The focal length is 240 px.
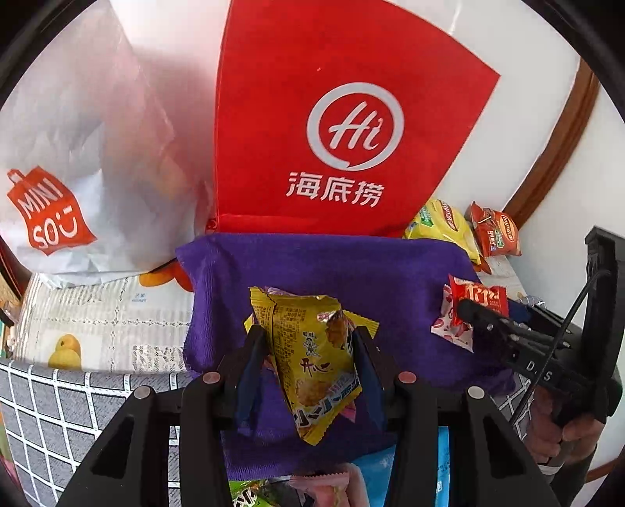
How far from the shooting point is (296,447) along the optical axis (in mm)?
145

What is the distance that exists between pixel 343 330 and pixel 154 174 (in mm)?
177

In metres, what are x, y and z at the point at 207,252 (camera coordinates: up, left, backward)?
(0.017, 0.091, -0.204)

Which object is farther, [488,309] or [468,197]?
[468,197]

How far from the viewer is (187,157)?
0.632 ft

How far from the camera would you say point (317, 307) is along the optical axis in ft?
0.320

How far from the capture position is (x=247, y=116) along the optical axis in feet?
0.478

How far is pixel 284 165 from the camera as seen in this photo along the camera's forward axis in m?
0.191

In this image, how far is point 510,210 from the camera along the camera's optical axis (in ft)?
1.543

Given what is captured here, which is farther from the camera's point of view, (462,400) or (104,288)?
(104,288)

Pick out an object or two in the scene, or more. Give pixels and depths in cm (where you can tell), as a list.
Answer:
- red Haidilao bag [332, 117]: 15.9 cm
- purple cloth [332, 265]: 26.3 cm
- yellow snack packet [313, 359]: 9.6 cm
- white Miniso bag [78, 176]

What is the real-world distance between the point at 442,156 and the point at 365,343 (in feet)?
0.679

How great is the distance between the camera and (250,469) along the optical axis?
0.111m

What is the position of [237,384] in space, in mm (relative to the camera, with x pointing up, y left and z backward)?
(-38, 24, -71)

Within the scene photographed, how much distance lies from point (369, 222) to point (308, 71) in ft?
0.563

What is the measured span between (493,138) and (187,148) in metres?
0.503

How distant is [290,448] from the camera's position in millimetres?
144

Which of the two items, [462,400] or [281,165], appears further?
[281,165]
